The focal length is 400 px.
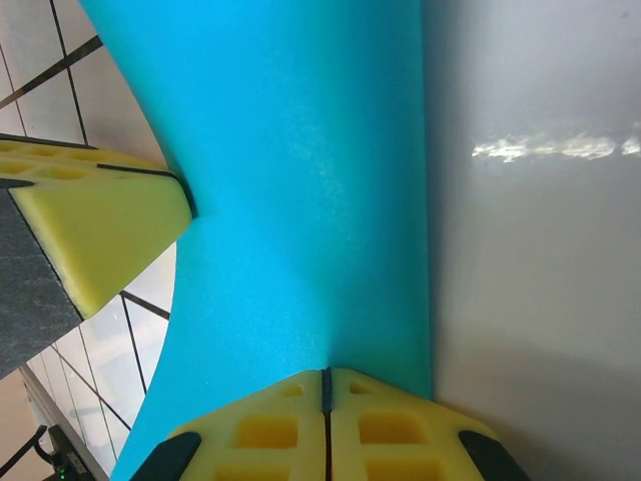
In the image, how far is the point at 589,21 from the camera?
0.150 ft

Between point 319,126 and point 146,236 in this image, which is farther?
point 146,236

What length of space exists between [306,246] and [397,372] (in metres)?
0.032

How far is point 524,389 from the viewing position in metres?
0.062

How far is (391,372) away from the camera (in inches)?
3.14

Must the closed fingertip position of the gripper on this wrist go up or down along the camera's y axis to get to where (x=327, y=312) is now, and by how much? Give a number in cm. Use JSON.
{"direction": "up", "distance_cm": 1.9}

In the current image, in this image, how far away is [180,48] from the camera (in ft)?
0.322

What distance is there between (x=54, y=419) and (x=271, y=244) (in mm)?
556

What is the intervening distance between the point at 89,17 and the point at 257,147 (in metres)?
0.097

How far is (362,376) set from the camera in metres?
0.084

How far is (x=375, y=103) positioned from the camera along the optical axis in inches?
2.58

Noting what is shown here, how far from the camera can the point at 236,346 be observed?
4.75 inches

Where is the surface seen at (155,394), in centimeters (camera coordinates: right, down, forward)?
(-7.6, 6.9, 18.2)

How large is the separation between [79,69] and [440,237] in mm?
157

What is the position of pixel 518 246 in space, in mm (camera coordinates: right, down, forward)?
(29, 0, 58)

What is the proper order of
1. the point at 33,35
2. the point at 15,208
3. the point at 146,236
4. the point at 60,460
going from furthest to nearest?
the point at 60,460
the point at 33,35
the point at 146,236
the point at 15,208

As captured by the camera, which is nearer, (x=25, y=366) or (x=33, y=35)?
(x=33, y=35)

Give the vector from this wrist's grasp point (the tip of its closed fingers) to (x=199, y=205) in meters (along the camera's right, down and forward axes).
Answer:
(-0.037, -0.046, 0.021)

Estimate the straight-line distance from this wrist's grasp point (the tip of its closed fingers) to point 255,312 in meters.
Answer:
0.030

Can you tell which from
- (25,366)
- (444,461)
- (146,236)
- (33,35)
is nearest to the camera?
(444,461)

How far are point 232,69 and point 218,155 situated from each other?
0.072ft

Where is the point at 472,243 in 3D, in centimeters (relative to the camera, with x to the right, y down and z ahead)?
(2.4, 0.0, 6.2)

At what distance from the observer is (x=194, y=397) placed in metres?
0.151

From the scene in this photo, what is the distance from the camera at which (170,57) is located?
103 millimetres

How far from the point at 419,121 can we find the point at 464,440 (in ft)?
0.164

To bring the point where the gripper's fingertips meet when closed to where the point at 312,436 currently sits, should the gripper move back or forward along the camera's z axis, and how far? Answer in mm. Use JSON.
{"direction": "back", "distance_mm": 31}

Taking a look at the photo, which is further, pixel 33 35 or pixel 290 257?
pixel 33 35
